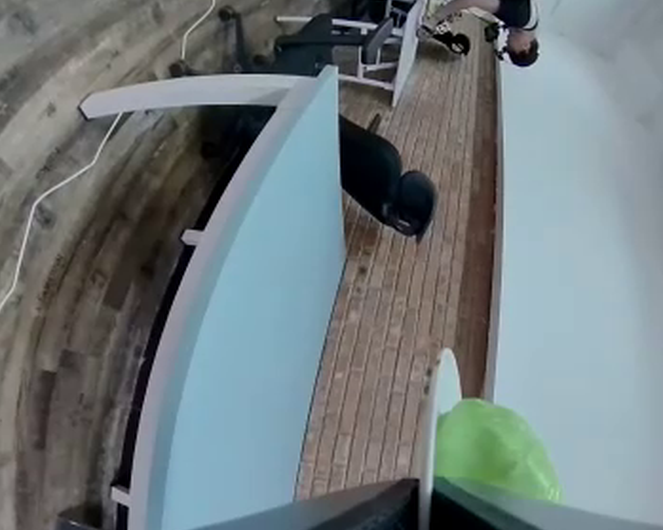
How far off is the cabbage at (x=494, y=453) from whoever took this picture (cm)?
8 cm
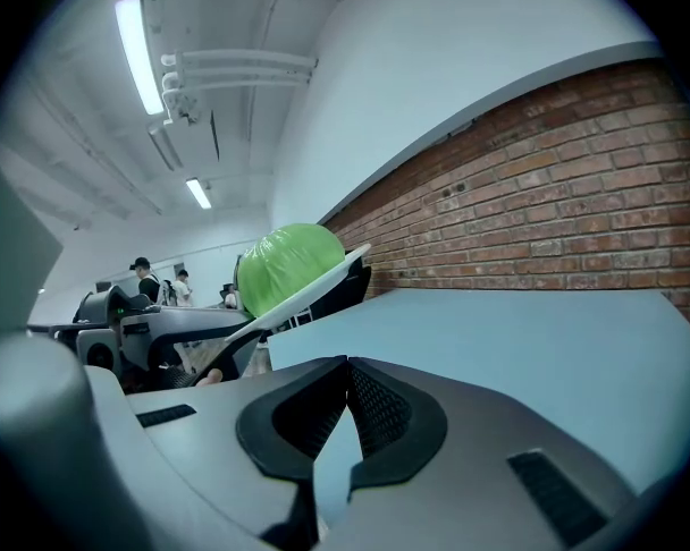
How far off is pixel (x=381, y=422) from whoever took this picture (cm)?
7 cm
